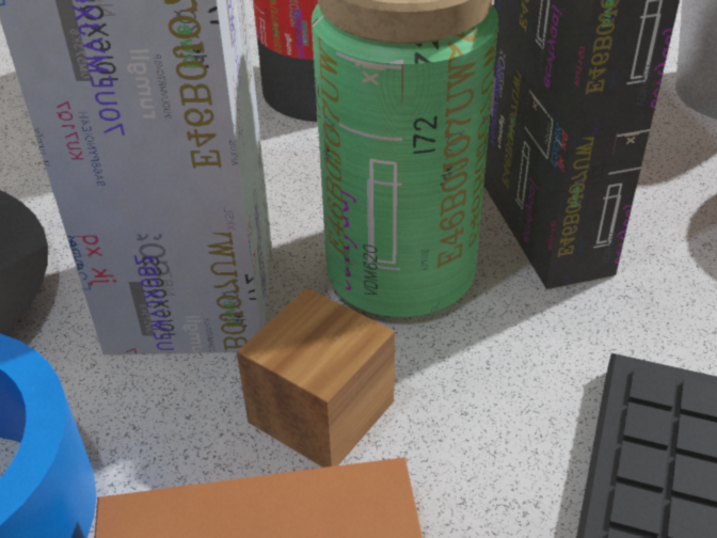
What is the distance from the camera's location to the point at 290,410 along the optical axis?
0.338m

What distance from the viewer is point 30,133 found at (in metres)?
0.520

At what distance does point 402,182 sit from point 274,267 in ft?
0.348

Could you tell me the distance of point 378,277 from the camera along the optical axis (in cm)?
38.5

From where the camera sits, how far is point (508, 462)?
34.9cm

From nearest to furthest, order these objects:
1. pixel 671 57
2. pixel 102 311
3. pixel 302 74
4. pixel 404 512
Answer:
1. pixel 404 512
2. pixel 102 311
3. pixel 302 74
4. pixel 671 57

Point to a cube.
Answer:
[318,377]

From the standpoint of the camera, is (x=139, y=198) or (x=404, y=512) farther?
(x=139, y=198)

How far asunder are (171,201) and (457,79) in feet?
0.371

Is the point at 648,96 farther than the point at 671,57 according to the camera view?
No

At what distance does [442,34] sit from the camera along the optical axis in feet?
1.027

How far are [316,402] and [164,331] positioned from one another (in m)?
0.093

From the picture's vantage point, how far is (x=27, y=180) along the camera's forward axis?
19.19 inches

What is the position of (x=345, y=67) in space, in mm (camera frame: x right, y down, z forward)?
(-5, -71, 325)

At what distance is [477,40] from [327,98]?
60 mm

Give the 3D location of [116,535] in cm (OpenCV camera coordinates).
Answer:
(-8.0, 8.8, 30.5)

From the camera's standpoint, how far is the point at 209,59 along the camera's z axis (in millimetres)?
299

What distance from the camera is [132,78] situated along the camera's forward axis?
0.994ft
